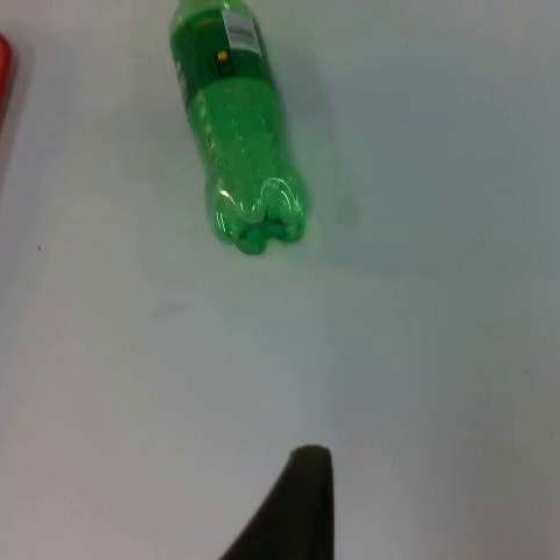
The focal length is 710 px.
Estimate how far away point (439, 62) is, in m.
0.49
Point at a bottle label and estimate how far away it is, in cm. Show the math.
Pixel: (217, 46)
Edge pixels: (175, 64), (259, 39)
Size in pixels = √((259 − 175)² + (64 − 39)²) = 88 px
Real size ≈ 5.4 cm
Depth = focal length × real size ÷ size in pixels = 710 × 5.4 ÷ 88 = 43.6 cm
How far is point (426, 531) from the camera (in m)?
0.38
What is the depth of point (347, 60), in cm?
49.9
